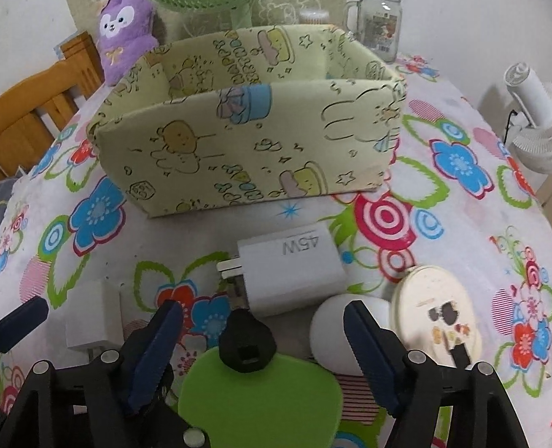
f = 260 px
> Give me the depth of the white oval puck located at (334, 337). A rough figure will do.
Approximately 13 centimetres
> How far does the camera sit from the black knob located at (248, 342)? A rough figure will do.
Approximately 13 centimetres
> which is deeper pixel (108, 321) or pixel (370, 48)
Pixel (370, 48)
> Camera distance of the yellow cartoon-print fabric box located at (248, 149)? A rough figure will do.
Approximately 15 centimetres
> Distance of the black knob located at (248, 342) relative to the round cream disc located at (435, 318)? A rough figure will do.
Approximately 11 centimetres
> Ranking pixel (296, 363) and pixel (430, 43) by distance from the camera, which comes out farther?
Pixel (430, 43)
